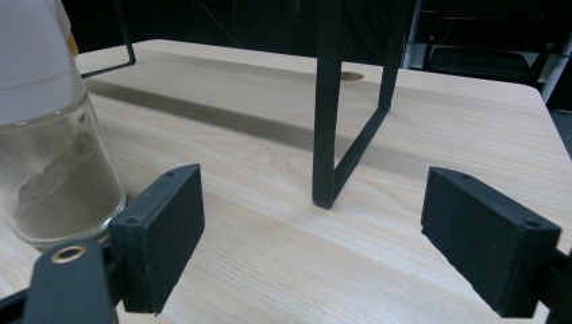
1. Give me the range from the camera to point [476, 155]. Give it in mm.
152
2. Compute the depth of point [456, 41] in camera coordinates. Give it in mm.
1035
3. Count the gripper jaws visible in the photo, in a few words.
Two jaws
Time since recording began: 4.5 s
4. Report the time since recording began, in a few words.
4.5 s
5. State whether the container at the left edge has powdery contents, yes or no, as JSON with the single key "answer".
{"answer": "yes"}
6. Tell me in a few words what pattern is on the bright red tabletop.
It's pale wood grain, not red
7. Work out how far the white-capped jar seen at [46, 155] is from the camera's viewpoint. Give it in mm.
85
